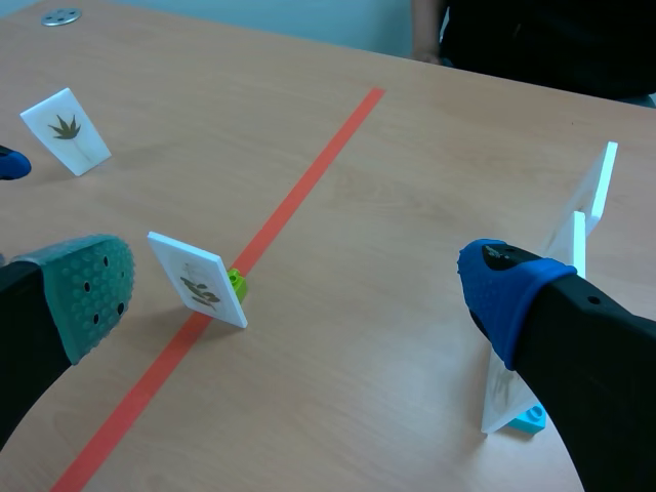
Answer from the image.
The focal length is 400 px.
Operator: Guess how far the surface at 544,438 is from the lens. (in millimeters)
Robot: 295
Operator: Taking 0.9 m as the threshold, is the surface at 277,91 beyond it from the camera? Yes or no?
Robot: no
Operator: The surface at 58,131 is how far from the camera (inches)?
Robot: 17.6
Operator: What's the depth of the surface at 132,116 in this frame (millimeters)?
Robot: 559
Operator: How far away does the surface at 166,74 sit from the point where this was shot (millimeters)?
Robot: 621
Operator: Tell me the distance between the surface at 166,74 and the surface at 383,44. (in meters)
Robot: 0.644
